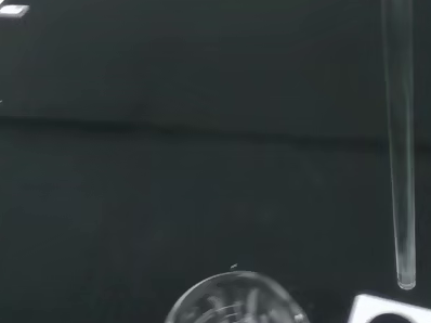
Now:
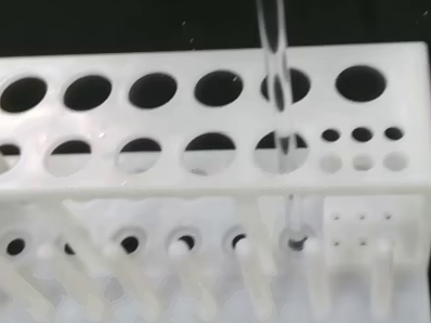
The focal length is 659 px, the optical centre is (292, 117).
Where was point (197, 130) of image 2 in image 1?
out of view
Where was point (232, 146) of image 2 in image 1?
out of view
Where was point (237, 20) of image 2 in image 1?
out of view
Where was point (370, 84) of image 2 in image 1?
out of view
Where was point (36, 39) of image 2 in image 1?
[381, 255]
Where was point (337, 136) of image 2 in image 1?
out of view
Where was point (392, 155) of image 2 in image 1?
out of view
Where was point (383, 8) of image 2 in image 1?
out of view
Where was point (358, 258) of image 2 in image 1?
out of view
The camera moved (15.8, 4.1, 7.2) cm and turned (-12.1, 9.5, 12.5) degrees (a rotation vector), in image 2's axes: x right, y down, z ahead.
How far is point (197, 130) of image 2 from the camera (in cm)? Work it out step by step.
Same point in image 1: out of view, so can't triangulate
Estimated depth: about 27.0 cm
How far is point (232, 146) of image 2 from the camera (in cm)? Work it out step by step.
Same point in image 1: out of view, so can't triangulate
Estimated depth: about 37.1 cm
